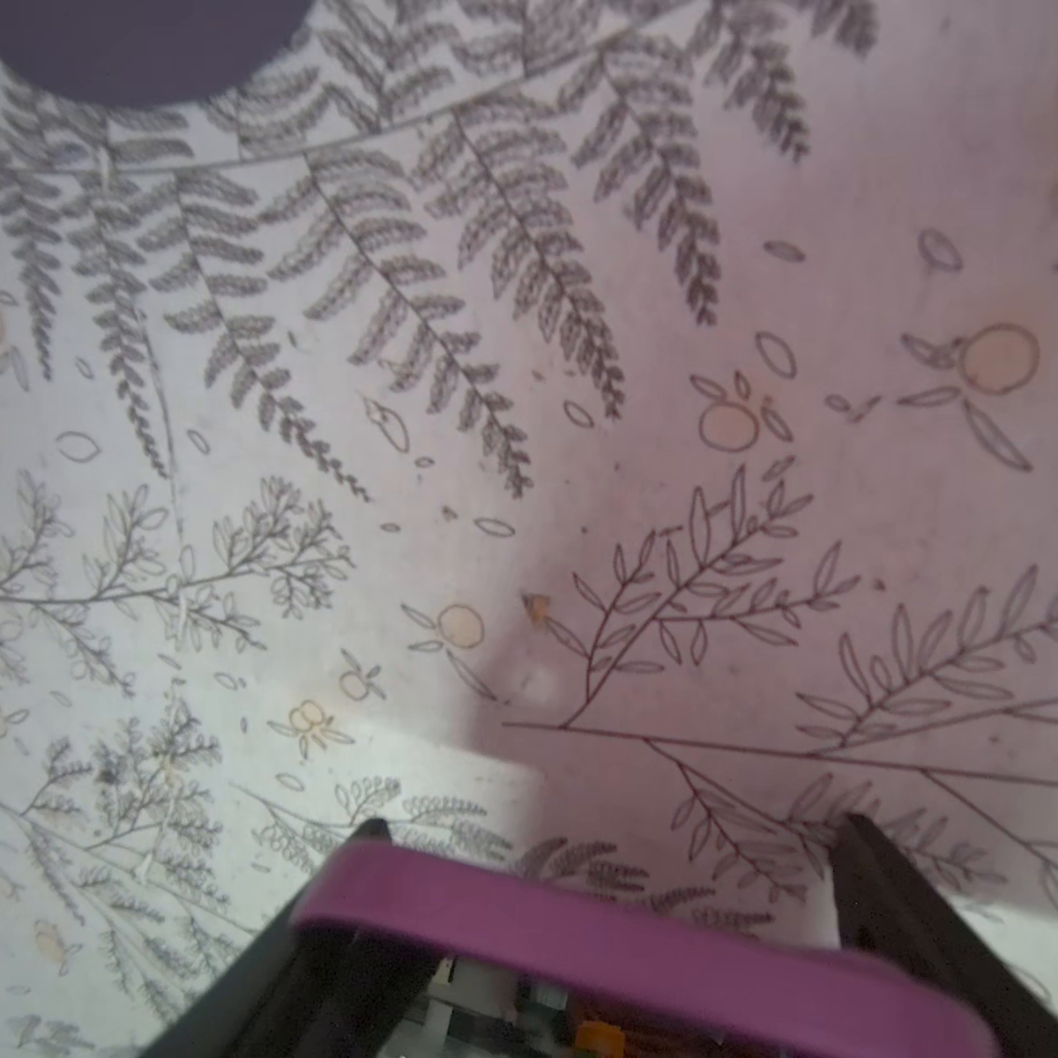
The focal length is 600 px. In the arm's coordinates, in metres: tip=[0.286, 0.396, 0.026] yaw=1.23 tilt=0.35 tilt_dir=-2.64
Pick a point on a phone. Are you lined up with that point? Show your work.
Phone: pixel (607, 935)
Going straight down, the gripper lands at: (627, 807)
Offset right in the picture ≈ 0.009 m, ignoring height (the point only appears left of the landing spot because of the viewpoint)
Offset up in the picture ≈ 0.023 m, ignoring height (the point only appears below the landing spot because of the viewpoint)
Picture right, in the arm's axes = (cos(yaw), sin(yaw)) = (cos(1.23), sin(1.23)) = (0.334, 0.942)
Picture up, in the arm's axes = (-sin(yaw), cos(yaw)) = (-0.942, 0.334)
Move = offset right × picture right + offset up × picture up = 0.009 × (0.334, 0.942) + 0.023 × (-0.942, 0.334) = (-0.019, 0.016) m
New position = tip + move = (0.286, 0.396) + (-0.019, 0.016) = (0.267, 0.412) m
Distance to move = √((-0.019)² + 0.016²) = 0.025 m
Lined up (within 0.02 m)? 0.025 ≥ 0.02, so no
